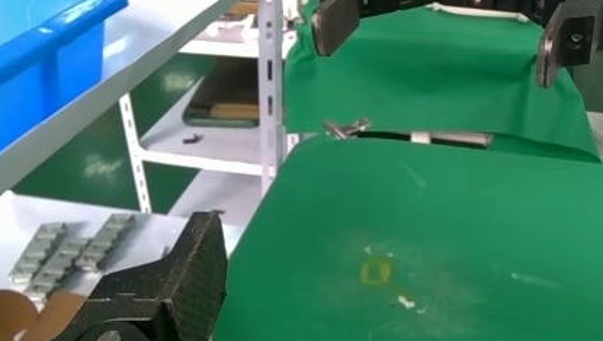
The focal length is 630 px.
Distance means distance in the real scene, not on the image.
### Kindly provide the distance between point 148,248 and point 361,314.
Around 0.382 m

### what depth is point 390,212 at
Around 0.757 m

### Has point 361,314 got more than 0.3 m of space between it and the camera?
Yep

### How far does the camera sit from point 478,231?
Around 0.723 m

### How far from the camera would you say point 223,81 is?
Around 2.011 m

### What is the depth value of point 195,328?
Around 0.135 m

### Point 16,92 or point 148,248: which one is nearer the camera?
Point 16,92

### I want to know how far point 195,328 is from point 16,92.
Around 0.265 m

